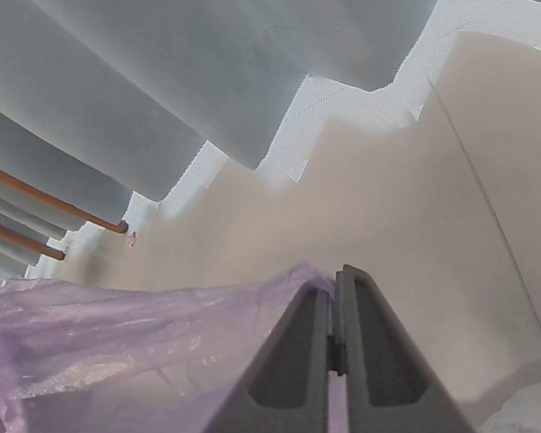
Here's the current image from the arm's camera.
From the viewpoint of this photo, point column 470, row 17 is 28.1 cm away.
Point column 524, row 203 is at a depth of 21.1 cm.
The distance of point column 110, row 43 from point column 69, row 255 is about 71.9 cm.
